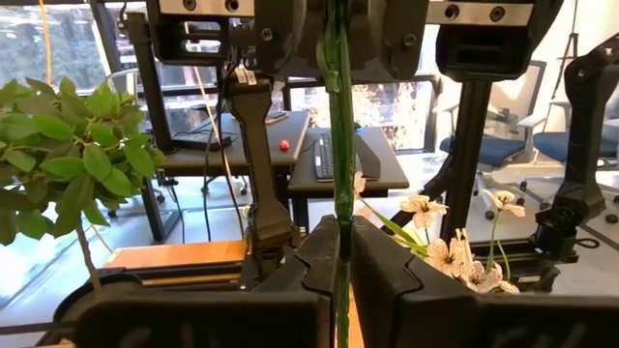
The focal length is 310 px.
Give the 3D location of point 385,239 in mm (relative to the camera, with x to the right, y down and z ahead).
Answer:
(20, 17, 86)

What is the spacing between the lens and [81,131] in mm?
346

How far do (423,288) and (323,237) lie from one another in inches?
1.31

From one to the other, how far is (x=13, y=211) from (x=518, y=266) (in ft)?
2.776

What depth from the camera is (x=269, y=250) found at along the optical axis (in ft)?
2.048

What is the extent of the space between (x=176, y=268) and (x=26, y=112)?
449mm

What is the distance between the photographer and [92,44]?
276.4 cm

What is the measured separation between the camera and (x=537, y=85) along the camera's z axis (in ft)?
7.813

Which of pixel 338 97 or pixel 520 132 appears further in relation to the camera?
pixel 520 132

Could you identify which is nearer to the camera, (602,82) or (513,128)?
(602,82)

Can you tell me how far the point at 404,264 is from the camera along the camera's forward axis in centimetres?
7.1

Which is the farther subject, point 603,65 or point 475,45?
point 603,65

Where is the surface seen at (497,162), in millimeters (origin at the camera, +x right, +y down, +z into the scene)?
(1394, -110, 2339)

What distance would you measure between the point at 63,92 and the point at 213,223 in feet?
7.150

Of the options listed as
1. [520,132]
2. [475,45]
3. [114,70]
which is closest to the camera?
[475,45]

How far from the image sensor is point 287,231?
59.4 cm

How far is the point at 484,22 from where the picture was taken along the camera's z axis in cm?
15.1

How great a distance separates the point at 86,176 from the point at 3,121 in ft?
0.315

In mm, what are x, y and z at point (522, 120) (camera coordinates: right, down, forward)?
(1644, -447, 2424)

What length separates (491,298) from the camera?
0.035 m

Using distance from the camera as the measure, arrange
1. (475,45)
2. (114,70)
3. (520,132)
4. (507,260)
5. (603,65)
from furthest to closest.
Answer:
1. (114,70)
2. (520,132)
3. (507,260)
4. (603,65)
5. (475,45)

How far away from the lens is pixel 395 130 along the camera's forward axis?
11.227 feet

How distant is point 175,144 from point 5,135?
732mm
